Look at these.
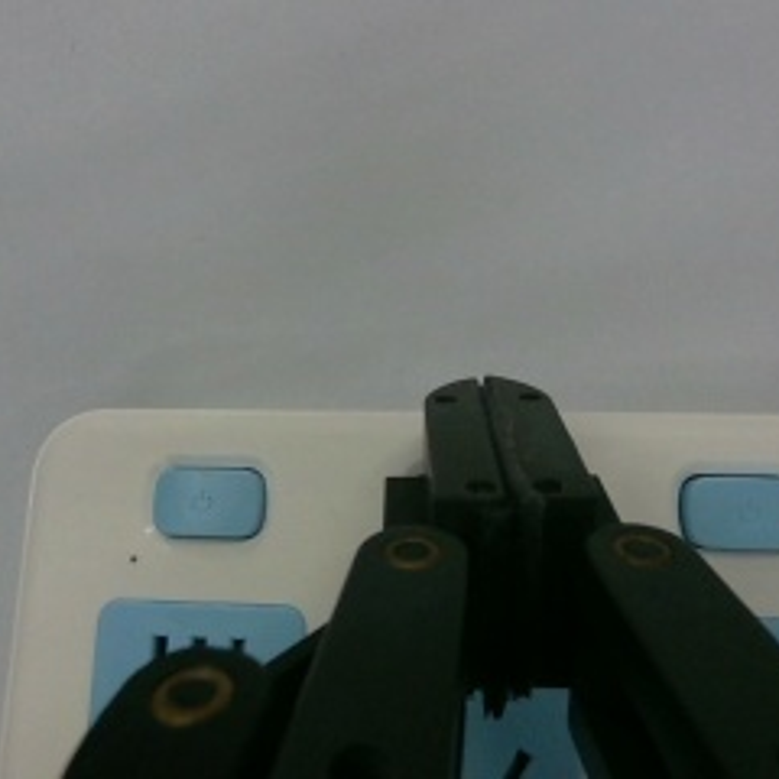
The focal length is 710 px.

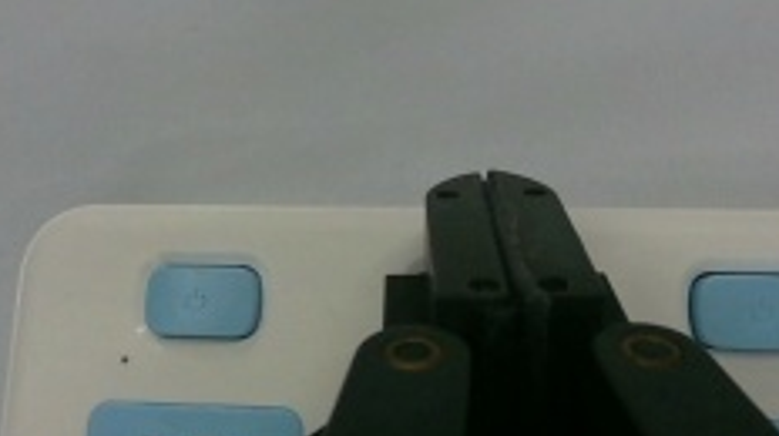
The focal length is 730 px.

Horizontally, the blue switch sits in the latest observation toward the left.
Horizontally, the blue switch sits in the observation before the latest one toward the left.
